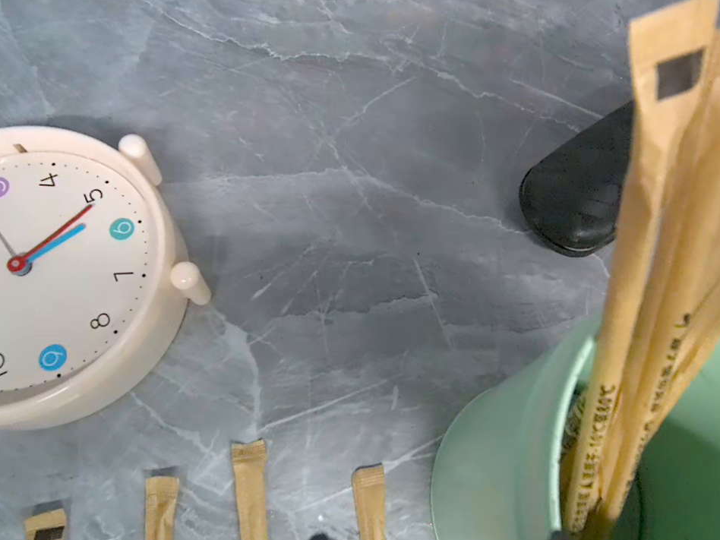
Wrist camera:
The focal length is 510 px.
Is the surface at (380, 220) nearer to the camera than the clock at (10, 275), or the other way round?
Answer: The clock at (10, 275).
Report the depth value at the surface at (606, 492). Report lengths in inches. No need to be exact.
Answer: 4 in.
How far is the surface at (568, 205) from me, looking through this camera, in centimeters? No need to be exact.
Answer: 26 cm.
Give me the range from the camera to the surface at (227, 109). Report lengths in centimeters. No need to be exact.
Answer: 31 cm.
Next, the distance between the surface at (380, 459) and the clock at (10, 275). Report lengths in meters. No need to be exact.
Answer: 0.18 m.
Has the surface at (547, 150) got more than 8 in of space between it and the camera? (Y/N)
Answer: Y.
